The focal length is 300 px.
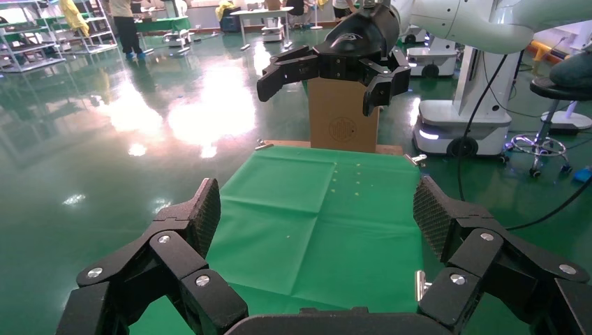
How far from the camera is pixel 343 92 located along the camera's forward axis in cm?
208.6

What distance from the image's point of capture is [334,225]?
34.52 inches

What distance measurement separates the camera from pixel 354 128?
7.366ft

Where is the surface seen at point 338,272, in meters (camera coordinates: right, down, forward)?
(0.103, 0.248, 0.742)

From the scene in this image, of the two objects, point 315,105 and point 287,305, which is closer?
point 287,305

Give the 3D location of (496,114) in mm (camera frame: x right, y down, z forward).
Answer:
(1639, -463, 2469)

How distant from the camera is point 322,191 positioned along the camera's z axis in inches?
39.82

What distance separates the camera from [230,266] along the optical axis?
758 millimetres

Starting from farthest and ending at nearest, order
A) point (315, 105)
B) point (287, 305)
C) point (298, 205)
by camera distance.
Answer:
point (315, 105), point (298, 205), point (287, 305)

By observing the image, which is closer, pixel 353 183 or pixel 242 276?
pixel 242 276

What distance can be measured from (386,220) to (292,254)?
30.0cm

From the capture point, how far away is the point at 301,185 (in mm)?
1039

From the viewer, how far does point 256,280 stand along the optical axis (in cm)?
72.4

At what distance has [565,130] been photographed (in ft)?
9.457

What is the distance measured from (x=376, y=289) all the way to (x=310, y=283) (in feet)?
0.505

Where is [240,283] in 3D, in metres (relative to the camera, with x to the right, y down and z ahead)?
(-0.133, 0.266, 0.716)

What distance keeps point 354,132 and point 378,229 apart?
148.3 centimetres

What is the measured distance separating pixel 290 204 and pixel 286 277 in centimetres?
27.4

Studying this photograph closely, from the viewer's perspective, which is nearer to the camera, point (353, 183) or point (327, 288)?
point (327, 288)

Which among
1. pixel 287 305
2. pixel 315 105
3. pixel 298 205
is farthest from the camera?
pixel 315 105

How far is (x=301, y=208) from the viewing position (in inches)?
37.11

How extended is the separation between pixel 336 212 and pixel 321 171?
22.4cm

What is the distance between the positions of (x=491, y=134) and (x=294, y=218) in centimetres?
234.7
